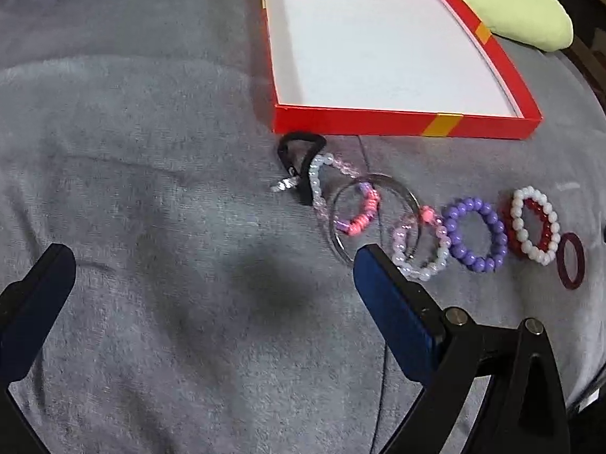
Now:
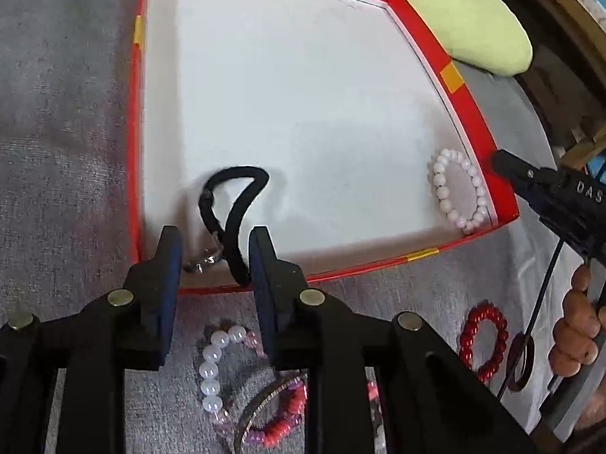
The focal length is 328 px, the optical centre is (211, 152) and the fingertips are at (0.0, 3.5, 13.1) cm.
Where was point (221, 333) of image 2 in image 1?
[319, 156]
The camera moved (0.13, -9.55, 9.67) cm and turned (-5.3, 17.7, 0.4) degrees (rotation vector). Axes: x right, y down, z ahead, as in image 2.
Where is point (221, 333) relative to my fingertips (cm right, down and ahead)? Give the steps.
In image 1: (319, 156)
Lens distortion: too large to triangulate
Estimated depth ≈ 12.6 cm
Right of the camera ≈ 0.4 cm
Down from the camera ≈ 7.8 cm
Offset = (right, down, depth) - fingertips = (0.4, 7.8, 12.6) - (0.0, 3.5, 13.1) = (0.4, 4.3, -0.5) cm
Is that point where the fingertips would close? no
